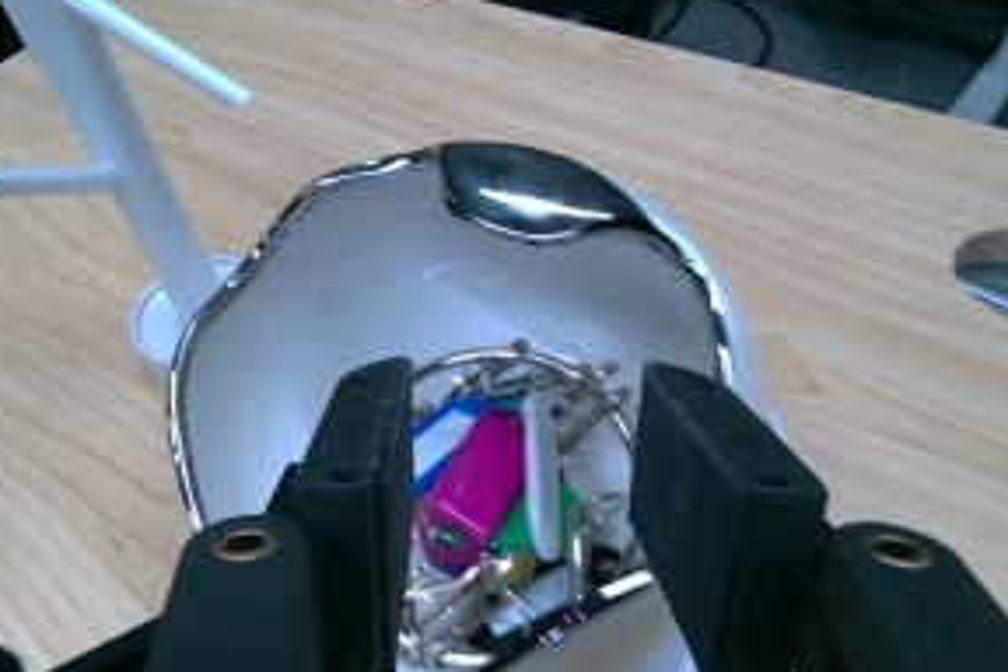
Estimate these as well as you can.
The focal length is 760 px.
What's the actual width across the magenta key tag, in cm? approx. 1.8 centimeters
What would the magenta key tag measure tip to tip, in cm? approx. 4.1 centimeters
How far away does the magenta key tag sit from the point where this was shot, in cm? approx. 20.1 centimeters
